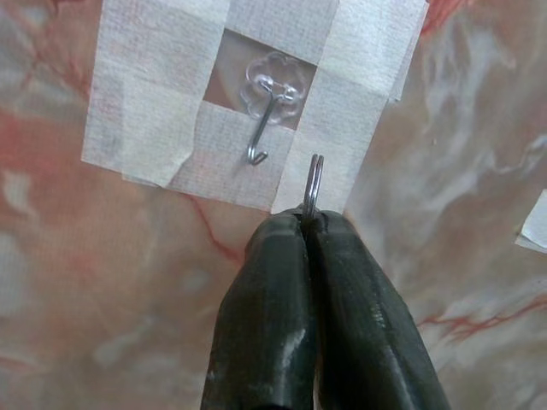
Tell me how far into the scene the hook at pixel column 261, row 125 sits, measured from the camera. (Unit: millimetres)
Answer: 126 mm from the camera.
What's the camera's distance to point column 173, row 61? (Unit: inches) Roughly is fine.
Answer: Looks like 4 in.
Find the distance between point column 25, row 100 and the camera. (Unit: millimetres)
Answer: 105 mm or so.
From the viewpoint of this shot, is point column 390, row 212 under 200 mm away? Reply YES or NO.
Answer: YES
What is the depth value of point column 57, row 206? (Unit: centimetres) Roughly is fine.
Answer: Point column 57, row 206 sits about 12 cm away.
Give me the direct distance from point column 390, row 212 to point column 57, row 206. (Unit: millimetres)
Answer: Looks like 132 mm.
